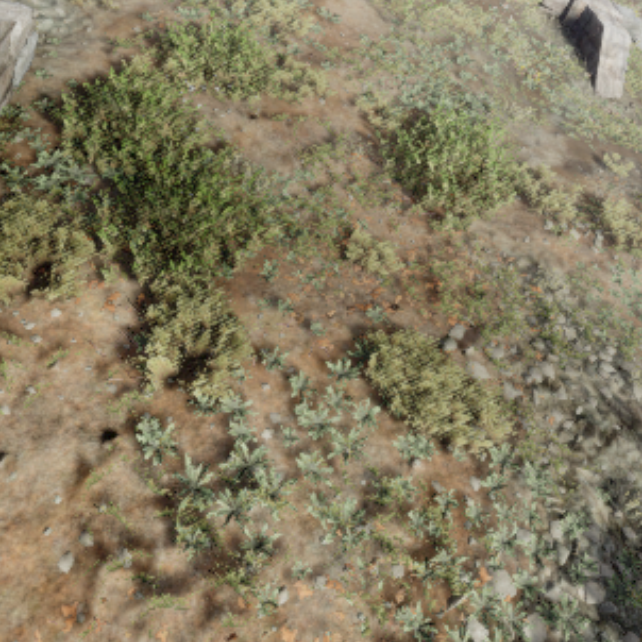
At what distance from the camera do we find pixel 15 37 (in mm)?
6719

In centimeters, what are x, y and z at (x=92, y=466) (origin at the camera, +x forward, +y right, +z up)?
(576, -176, -107)

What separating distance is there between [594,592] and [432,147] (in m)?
5.61

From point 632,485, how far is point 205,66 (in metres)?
6.95

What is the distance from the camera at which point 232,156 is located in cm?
817

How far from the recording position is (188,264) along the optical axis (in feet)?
22.4

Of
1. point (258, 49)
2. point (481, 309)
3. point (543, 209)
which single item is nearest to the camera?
point (481, 309)

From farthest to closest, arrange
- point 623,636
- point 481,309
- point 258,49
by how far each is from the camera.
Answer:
point 258,49
point 481,309
point 623,636

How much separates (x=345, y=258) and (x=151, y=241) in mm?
2214

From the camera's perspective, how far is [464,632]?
5710 millimetres

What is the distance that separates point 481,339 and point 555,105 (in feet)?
20.6

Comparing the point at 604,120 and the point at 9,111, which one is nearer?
the point at 9,111

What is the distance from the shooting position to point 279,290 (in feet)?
24.1

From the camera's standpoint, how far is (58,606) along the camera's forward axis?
5151 millimetres

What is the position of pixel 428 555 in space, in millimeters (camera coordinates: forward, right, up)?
(6022, 906, -1858)

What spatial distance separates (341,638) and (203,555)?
1.17 m

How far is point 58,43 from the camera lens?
8.39m

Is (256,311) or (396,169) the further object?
(396,169)

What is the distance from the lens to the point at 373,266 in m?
7.89

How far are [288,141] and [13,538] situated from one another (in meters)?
5.37

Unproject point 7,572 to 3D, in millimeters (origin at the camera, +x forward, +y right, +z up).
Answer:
(5186, -2099, -1629)

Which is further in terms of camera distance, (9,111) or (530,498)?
(9,111)

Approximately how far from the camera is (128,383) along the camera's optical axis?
6.26 m
